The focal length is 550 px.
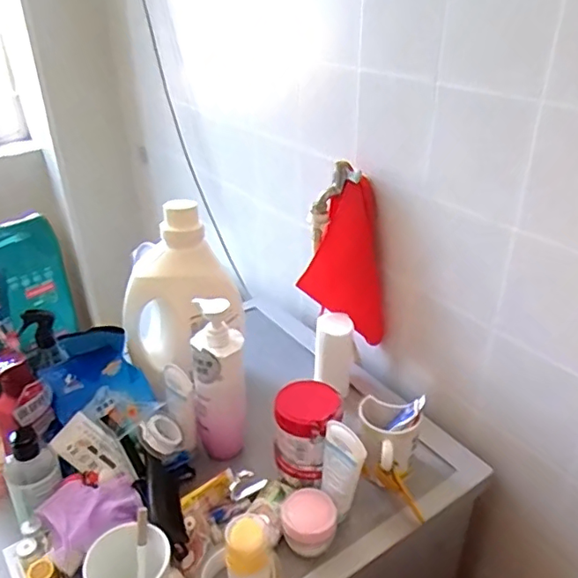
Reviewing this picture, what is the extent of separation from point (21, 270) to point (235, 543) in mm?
480

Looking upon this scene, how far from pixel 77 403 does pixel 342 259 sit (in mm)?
437

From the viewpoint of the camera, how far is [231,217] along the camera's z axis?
1.236 metres

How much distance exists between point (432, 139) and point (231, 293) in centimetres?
36.9

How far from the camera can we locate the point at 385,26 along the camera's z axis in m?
0.745

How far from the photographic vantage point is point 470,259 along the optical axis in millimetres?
754

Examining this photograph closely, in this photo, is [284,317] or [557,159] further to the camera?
[284,317]

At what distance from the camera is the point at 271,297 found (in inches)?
44.30

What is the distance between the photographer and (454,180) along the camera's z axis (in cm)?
73.3

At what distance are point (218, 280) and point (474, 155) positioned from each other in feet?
1.304

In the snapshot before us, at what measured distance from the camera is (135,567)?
562mm

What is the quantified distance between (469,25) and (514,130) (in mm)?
159

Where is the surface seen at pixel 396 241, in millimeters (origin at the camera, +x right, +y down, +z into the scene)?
(174, -76, 881)

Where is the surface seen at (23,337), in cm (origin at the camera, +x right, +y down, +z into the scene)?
(-37.1, 6.8, 76.3)

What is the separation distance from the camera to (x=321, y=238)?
0.869 m

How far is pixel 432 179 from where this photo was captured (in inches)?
30.28

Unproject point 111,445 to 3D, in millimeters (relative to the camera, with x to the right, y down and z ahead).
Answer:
(-221, 194, 680)

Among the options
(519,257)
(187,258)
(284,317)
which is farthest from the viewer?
(284,317)

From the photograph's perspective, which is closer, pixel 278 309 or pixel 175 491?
pixel 175 491

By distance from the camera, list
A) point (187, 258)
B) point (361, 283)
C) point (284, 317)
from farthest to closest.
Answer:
1. point (284, 317)
2. point (361, 283)
3. point (187, 258)

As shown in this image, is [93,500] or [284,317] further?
[284,317]

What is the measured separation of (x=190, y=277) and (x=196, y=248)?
46 mm

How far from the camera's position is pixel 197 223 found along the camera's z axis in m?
0.764
